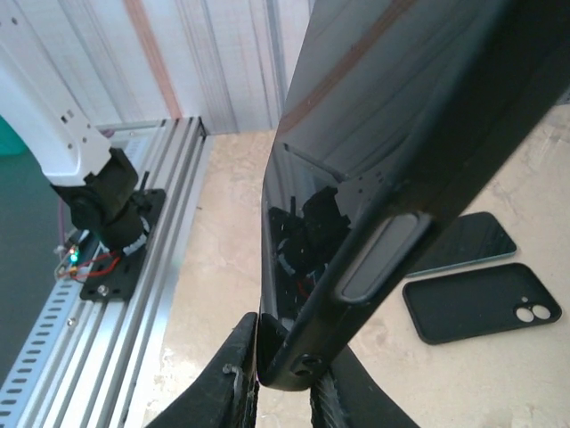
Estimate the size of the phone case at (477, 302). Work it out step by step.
Real size ≈ 15.3 cm
Edges: (410, 315), (546, 290)
Size in pixels = sqrt((546 - 410)^2 + (315 - 290)^2) = 138 px
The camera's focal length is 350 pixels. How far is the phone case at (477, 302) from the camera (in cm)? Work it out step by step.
Distance from the camera = focal length * real size / size in pixels = 350 * 15.3 / 138 = 38.8 cm
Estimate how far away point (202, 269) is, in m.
0.470
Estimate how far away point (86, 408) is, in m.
0.369
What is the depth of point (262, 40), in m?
0.610
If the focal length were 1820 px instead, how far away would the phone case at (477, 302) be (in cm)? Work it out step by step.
Distance from the camera = focal length * real size / size in pixels = 1820 * 15.3 / 138 = 201.8 cm
